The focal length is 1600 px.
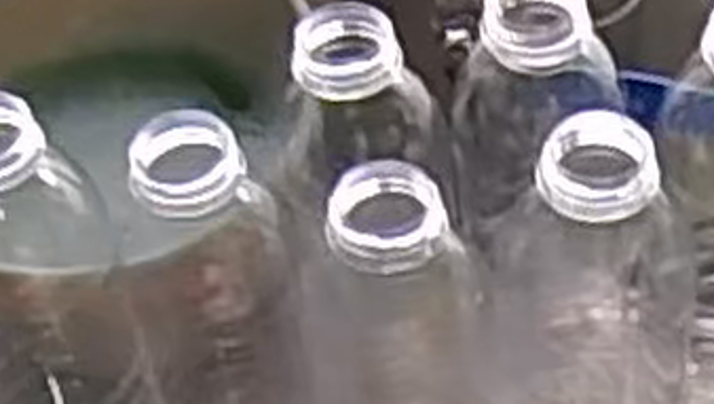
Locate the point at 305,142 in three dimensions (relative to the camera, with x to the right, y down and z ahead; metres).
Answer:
(-0.019, -0.022, 0.587)

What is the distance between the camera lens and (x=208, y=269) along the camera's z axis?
1.562ft

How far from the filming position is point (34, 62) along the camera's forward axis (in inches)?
26.33

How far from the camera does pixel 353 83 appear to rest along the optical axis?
48.8 centimetres

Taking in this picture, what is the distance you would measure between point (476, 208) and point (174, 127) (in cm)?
11.7

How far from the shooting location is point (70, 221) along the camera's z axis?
1.615 feet

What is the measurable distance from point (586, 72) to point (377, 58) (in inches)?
2.58

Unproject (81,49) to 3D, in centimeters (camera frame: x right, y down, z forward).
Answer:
(-11.6, -6.4, 67.9)

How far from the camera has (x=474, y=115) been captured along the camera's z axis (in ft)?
1.66

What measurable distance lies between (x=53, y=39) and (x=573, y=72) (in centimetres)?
26.5

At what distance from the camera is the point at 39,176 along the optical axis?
1.584 ft

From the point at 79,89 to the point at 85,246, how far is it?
0.19m

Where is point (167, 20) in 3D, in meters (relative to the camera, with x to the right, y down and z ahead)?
(-0.081, -0.078, 0.693)

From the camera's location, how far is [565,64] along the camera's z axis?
490 mm

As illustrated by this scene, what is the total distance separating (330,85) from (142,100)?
0.703 feet

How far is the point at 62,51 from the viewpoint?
67.6cm

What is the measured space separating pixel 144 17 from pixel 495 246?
0.23 m

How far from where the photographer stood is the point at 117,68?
68.5 cm
